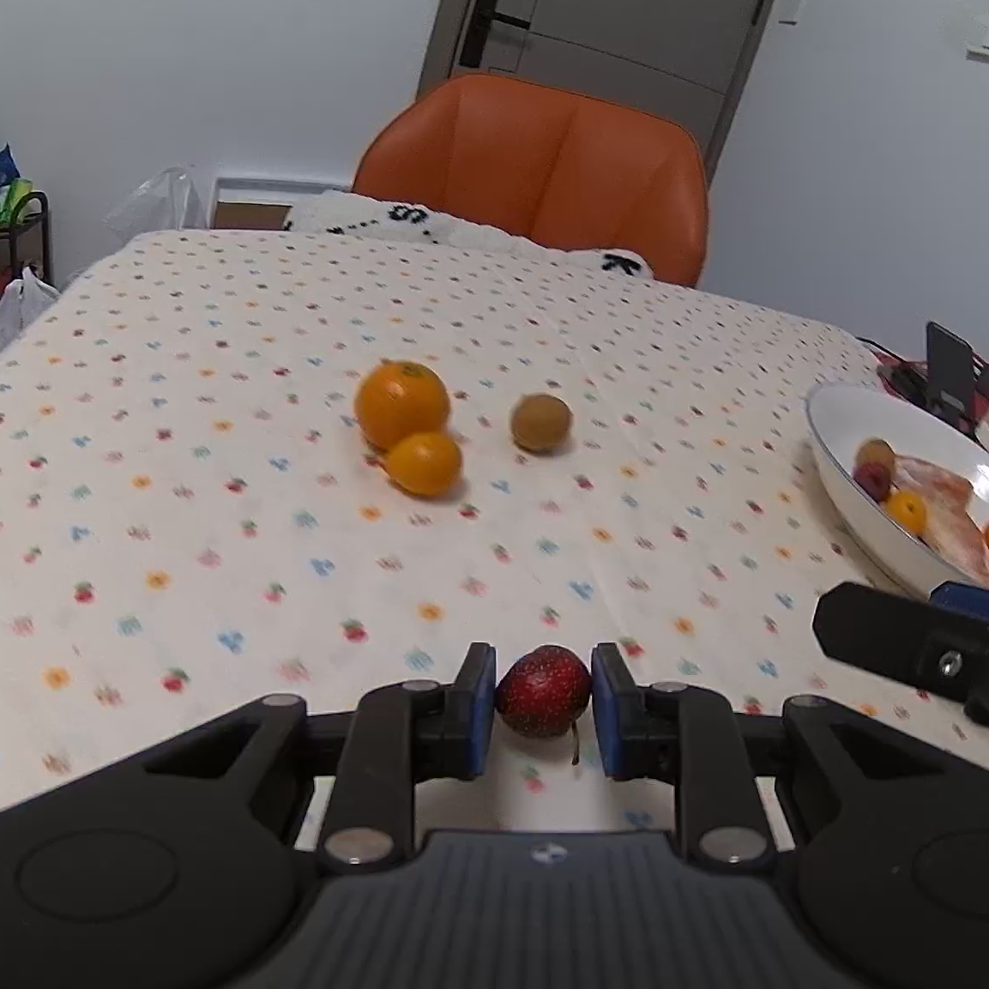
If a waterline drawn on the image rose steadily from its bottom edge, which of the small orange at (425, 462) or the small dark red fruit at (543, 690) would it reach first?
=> the small dark red fruit
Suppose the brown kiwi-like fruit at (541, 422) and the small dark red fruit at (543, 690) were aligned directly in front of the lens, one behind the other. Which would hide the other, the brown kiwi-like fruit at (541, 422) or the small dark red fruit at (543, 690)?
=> the small dark red fruit
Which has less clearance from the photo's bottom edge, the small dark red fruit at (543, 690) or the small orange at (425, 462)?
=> the small dark red fruit
